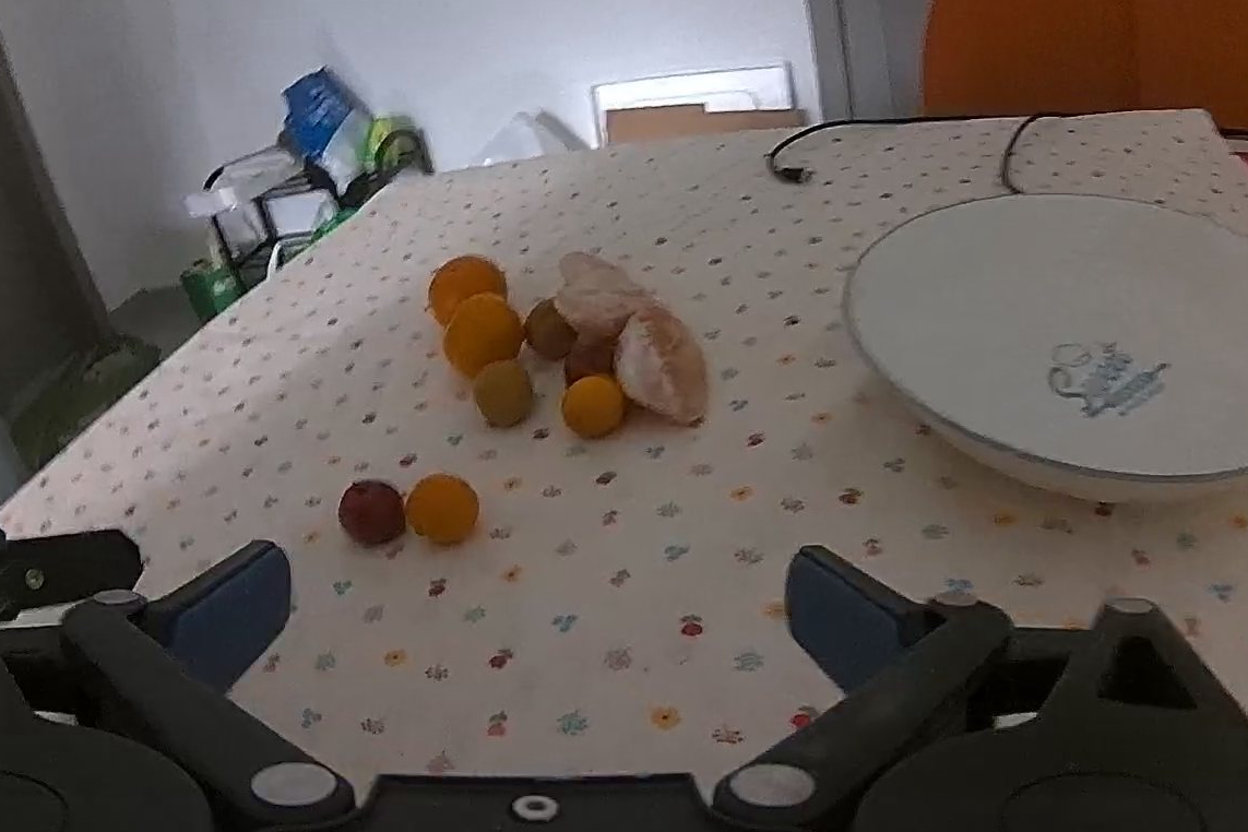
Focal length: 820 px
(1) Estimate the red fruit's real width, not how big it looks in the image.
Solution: 25 millimeters
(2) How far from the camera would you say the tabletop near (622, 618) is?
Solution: 239 millimeters
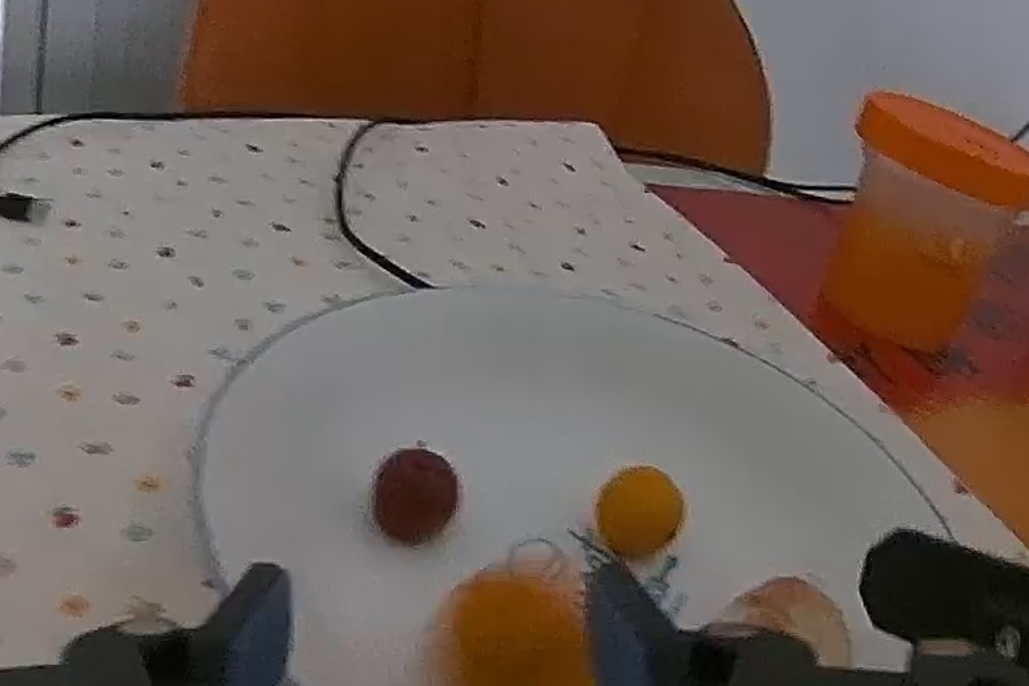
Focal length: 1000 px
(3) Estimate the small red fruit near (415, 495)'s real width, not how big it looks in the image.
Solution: 24 millimeters
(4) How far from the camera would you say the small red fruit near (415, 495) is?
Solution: 260 millimeters
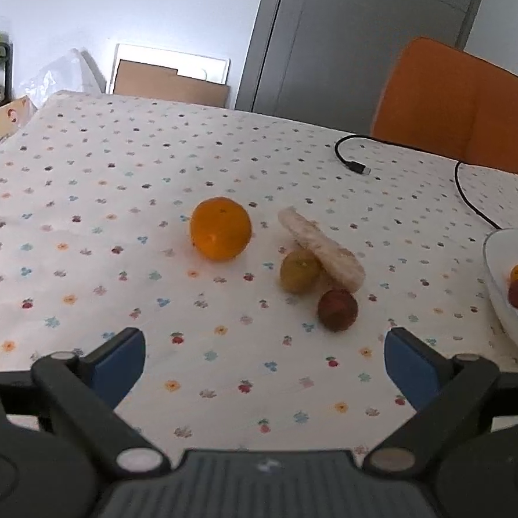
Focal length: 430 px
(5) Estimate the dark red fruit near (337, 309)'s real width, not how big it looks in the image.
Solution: 26 millimeters
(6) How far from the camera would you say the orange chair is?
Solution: 789 millimeters
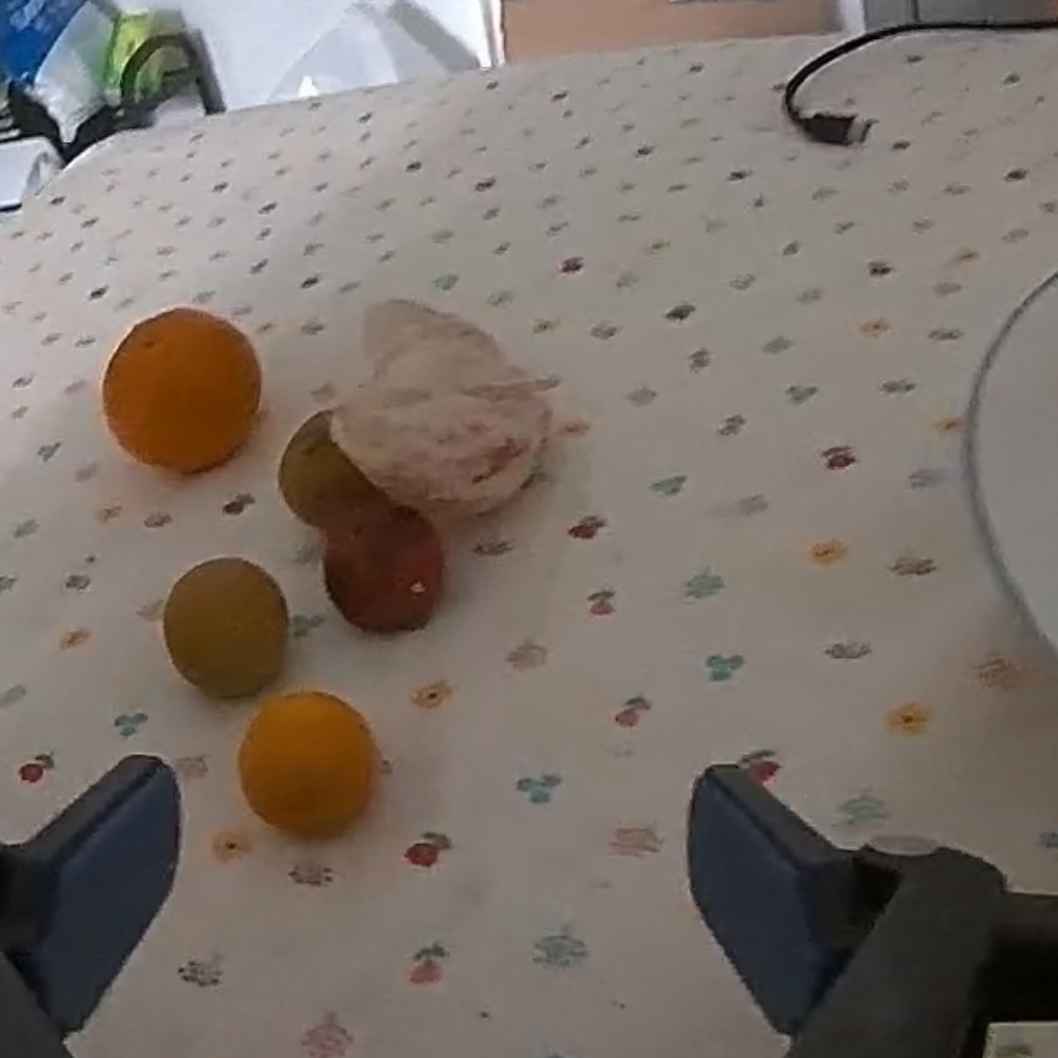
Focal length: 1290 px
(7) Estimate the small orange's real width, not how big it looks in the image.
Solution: 25 millimeters
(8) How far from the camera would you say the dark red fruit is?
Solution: 254 millimeters
